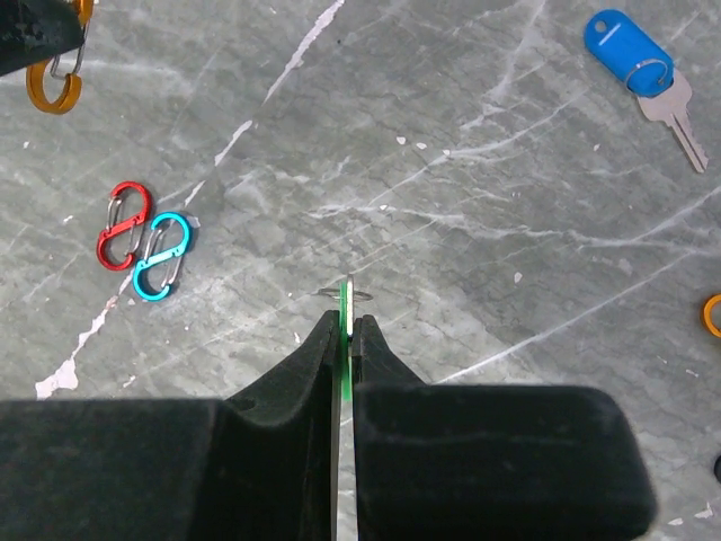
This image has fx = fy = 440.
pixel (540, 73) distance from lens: 21.8 centimetres
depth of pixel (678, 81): 21.2 centimetres
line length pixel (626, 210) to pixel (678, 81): 6.5 centimetres
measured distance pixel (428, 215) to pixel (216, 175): 11.6 centimetres
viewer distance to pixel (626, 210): 22.2 centimetres
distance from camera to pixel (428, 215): 23.2 centimetres
